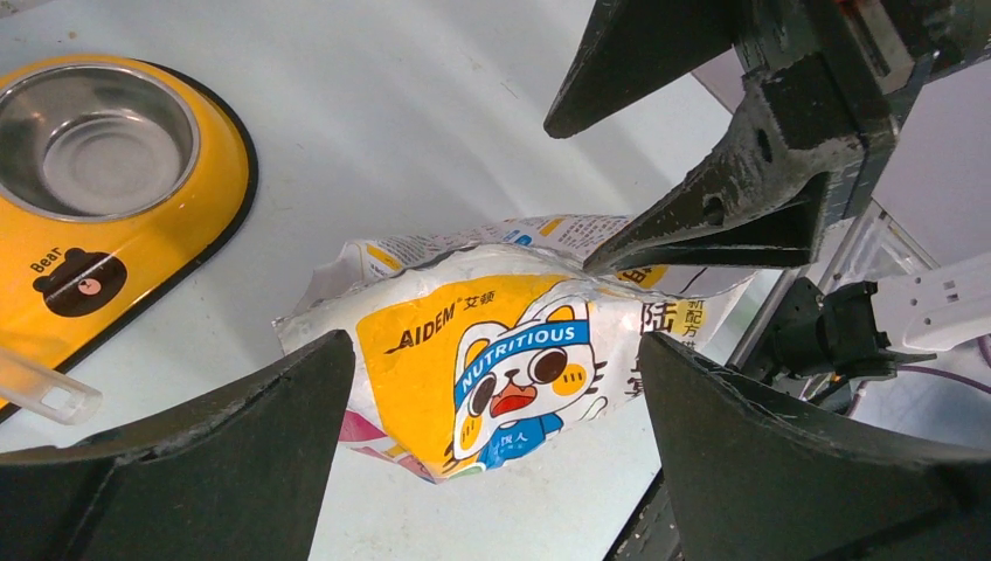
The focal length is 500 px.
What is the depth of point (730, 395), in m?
0.09
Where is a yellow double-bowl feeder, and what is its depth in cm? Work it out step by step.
Position in the image: (129, 164)
Edge pixels: (128, 60), (128, 320)
Size in pixels = 320 − 60 = 260 px
Actual size ≈ 21.4 cm
Depth = focal length × actual size ÷ size in pixels = 500 × 21.4 ÷ 260 = 41.2 cm
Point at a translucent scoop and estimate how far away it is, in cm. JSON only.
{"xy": [39, 390], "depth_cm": 30.2}
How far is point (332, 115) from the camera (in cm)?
49.8
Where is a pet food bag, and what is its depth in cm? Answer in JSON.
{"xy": [493, 333], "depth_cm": 25.9}
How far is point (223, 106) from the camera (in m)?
0.46
